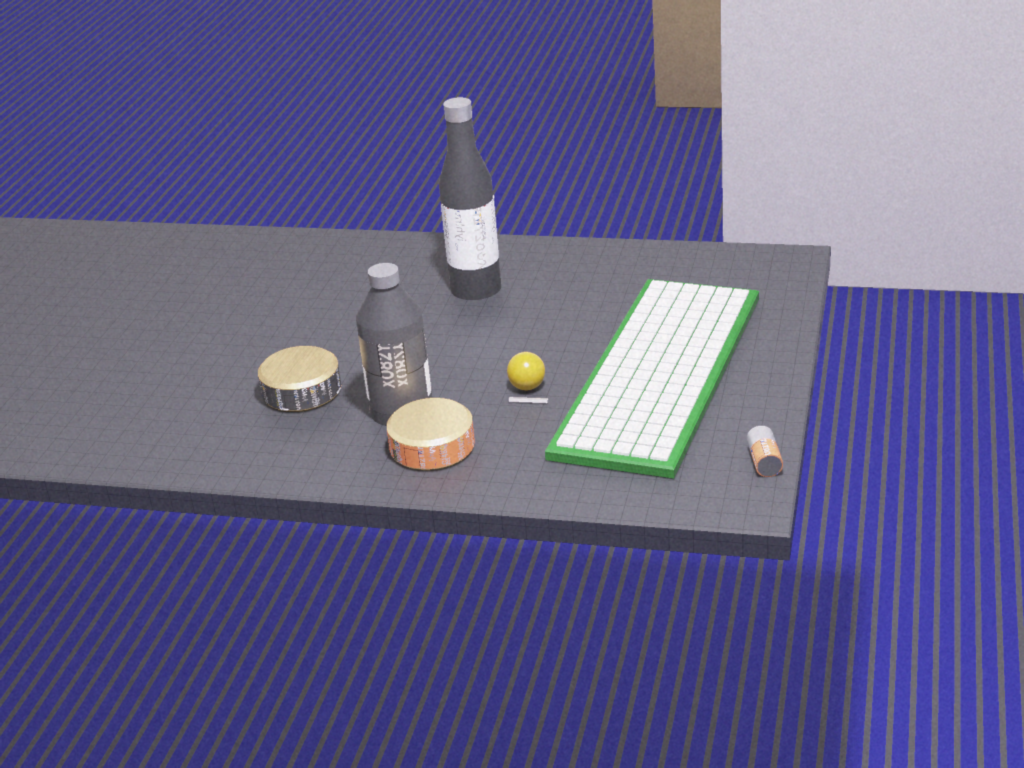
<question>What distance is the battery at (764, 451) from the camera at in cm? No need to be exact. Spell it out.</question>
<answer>one hundred fifty-four centimetres</answer>
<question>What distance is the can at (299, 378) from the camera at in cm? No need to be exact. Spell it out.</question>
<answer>one hundred seventy centimetres</answer>
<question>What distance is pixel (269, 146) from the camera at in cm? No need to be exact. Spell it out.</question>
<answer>four hundred seventy-one centimetres</answer>
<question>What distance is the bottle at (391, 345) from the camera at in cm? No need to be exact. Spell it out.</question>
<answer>one hundred sixty-two centimetres</answer>
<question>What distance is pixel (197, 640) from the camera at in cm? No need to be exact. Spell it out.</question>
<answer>two hundred eighty-six centimetres</answer>
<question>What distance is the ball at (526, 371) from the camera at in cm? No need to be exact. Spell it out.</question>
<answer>one hundred sixty-eight centimetres</answer>
